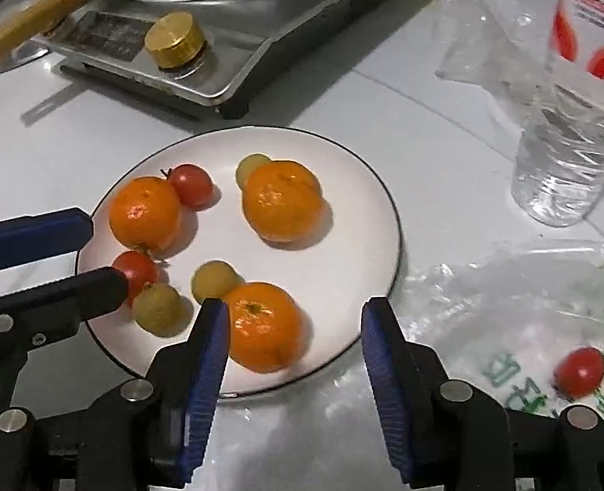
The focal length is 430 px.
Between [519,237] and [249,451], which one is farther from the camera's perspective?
[519,237]

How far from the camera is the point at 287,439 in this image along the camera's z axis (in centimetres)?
18.4

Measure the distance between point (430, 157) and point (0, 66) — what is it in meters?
0.587

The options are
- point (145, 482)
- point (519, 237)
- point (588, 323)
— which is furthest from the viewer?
point (519, 237)

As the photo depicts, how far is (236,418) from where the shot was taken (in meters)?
0.192

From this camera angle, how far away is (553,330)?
19.9 cm

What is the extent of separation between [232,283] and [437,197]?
0.144m

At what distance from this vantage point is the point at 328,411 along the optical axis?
0.626 feet

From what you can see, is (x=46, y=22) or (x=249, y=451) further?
(x=46, y=22)

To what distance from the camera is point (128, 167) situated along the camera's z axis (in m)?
0.309

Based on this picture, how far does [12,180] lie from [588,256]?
42.5 cm

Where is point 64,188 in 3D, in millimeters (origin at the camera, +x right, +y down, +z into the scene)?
(-187, -41, 302)

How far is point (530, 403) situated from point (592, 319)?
5.9cm

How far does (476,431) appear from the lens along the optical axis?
0.069m

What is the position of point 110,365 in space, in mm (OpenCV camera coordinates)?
(-103, 68, 213)

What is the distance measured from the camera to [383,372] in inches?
3.70

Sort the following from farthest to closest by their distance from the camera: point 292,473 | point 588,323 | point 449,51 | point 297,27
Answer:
point 449,51 > point 297,27 > point 588,323 > point 292,473

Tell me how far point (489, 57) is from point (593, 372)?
0.271 metres

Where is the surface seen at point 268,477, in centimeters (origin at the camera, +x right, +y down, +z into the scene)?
(-1.4, 10.5, 17.3)

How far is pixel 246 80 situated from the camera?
1.019 feet

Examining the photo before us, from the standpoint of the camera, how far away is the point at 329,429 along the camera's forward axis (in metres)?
0.186

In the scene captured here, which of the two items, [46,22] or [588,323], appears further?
[46,22]

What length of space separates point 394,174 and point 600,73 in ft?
0.503
